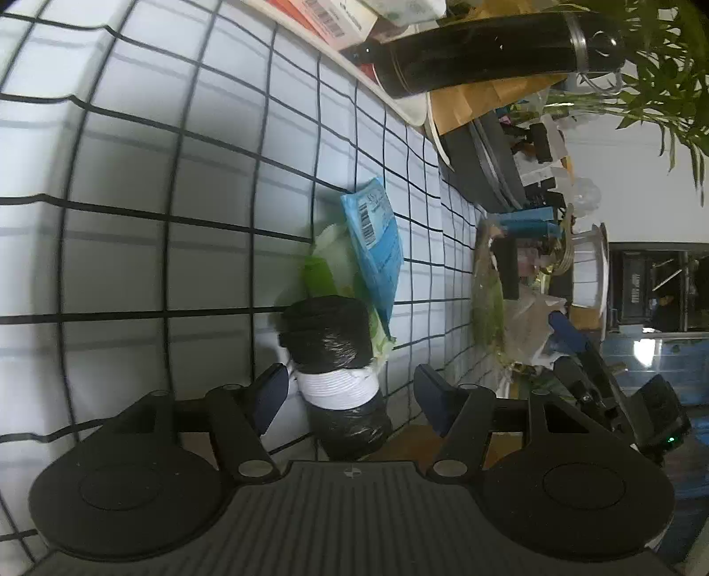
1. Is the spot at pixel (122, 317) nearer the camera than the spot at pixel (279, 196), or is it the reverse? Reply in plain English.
The spot at pixel (122, 317), it seems.
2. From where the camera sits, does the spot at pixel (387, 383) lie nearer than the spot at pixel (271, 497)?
no
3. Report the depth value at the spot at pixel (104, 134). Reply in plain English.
Maybe 3.5 in.
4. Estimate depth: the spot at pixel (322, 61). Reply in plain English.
Maybe 7.7 in.
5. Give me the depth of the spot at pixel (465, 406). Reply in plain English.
The depth is 3.5 in.
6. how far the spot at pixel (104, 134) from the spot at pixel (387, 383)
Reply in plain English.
approx 10.3 in
